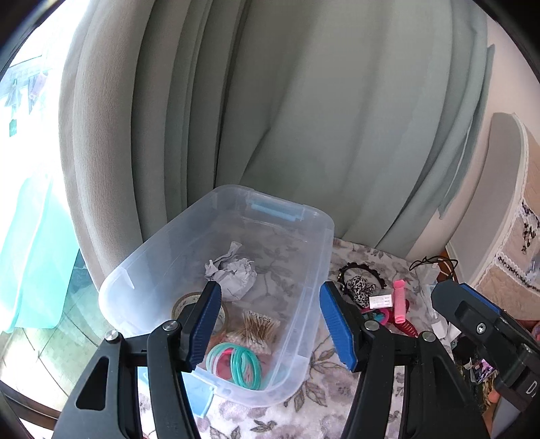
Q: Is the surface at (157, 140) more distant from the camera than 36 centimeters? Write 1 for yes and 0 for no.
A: 0
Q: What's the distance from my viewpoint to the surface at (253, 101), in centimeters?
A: 37.8 centimeters.
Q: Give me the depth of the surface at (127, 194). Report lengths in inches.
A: 7.9 inches.
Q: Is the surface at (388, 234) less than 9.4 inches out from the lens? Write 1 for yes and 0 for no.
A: 0
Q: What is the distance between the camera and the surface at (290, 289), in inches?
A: 16.0 inches.
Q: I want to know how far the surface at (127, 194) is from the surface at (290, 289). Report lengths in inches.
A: 13.2 inches.
